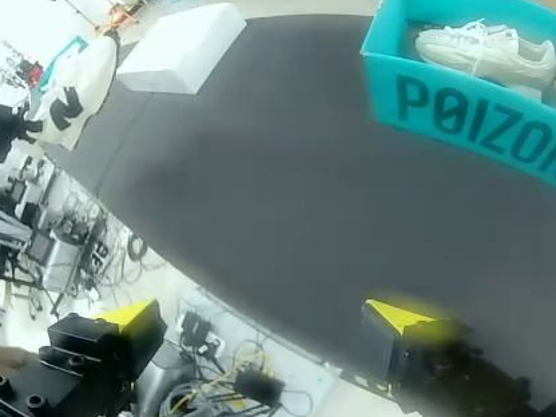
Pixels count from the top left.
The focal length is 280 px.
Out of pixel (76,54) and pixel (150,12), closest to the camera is pixel (76,54).
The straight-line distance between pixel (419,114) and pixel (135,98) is 0.861 m.
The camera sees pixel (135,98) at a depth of 0.821 m.
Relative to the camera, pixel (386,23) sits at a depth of 0.383 m.
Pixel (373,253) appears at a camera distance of 0.396 m.
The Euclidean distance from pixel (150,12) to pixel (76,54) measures 4.461 m.
